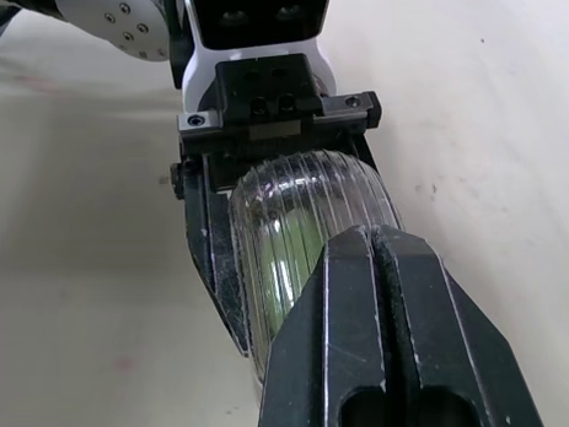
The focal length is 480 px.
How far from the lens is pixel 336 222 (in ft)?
0.404

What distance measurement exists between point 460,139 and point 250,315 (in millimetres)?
227

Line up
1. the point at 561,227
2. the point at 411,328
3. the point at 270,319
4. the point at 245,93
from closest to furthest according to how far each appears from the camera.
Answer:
the point at 411,328, the point at 270,319, the point at 245,93, the point at 561,227

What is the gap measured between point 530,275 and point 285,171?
0.571 ft

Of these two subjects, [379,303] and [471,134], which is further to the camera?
[471,134]

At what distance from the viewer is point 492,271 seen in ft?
0.787

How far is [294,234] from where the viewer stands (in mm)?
122

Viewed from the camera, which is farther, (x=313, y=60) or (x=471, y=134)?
(x=471, y=134)

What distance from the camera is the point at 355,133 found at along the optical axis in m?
0.175

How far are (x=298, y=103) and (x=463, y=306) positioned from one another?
0.111 meters

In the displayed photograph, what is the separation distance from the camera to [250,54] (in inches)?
6.72

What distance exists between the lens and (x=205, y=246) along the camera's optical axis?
15.0cm

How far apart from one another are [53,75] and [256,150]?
0.208 meters

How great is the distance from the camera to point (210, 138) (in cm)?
16.4

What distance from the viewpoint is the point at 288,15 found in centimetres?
14.7

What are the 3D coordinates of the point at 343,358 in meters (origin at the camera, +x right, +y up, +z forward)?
(0.007, -0.018, 0.059)

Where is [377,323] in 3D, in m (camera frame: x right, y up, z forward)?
(0.013, -0.015, 0.064)

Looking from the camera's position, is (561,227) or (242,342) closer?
(242,342)

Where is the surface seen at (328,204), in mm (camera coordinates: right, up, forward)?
(12, 2, 126)

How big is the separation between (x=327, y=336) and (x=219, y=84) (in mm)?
127

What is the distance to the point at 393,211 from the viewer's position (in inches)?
5.25

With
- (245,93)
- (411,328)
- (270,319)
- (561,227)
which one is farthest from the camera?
(561,227)

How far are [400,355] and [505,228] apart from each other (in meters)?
0.225
